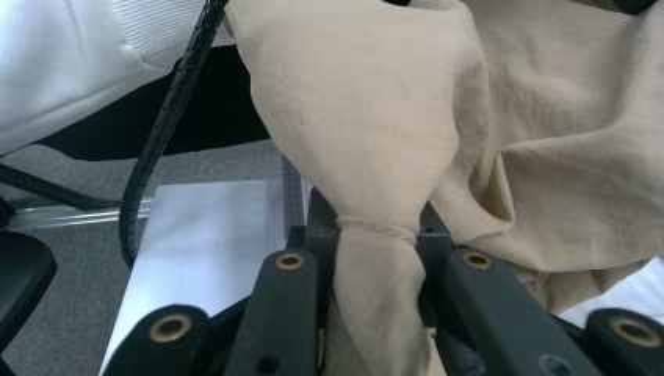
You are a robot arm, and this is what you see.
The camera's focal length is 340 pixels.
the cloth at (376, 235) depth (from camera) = 3.1 inches
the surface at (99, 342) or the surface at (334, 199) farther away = the surface at (99, 342)
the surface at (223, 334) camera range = 2.6 inches
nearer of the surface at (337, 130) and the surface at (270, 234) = the surface at (337, 130)
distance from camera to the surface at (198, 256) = 10.3 inches
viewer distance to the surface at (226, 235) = 10.8 inches
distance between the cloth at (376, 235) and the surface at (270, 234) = 8.2 inches
